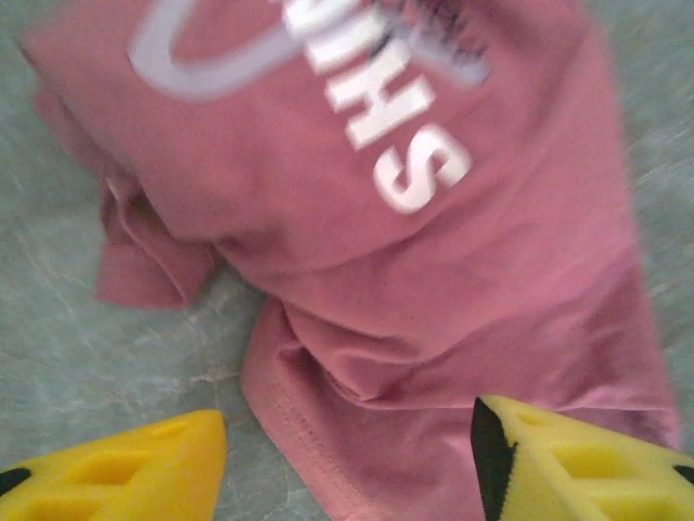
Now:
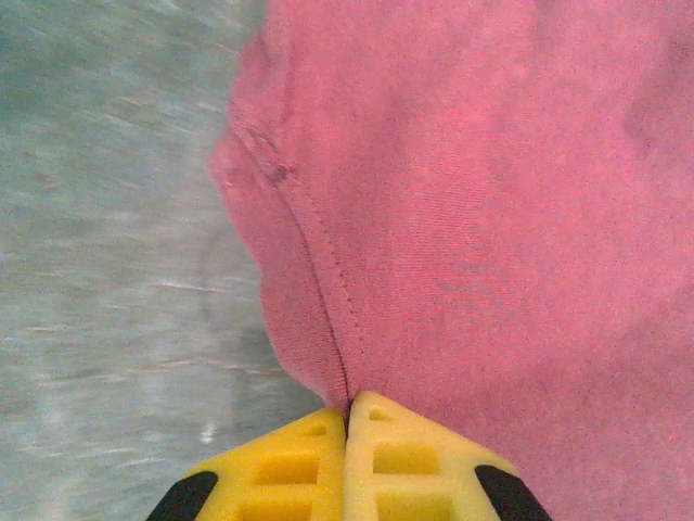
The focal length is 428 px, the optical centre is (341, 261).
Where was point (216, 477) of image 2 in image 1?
on the gripper
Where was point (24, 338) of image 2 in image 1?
out of view
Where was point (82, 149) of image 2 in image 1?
out of view
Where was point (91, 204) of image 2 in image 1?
out of view
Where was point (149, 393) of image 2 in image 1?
out of view
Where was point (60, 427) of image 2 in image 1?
out of view
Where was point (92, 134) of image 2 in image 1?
out of view
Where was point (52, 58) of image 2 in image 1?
out of view
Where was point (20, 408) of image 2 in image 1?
out of view
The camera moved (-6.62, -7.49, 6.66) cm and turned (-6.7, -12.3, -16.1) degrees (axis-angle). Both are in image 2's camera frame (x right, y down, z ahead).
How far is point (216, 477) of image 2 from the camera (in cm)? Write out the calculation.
Same point in image 1: it moves with the camera, so can't triangulate
Depth by eye ≈ 6.3 cm
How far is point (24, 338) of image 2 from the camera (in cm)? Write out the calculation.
Same point in image 1: out of view, so can't triangulate
Depth by eye ≈ 12.1 cm
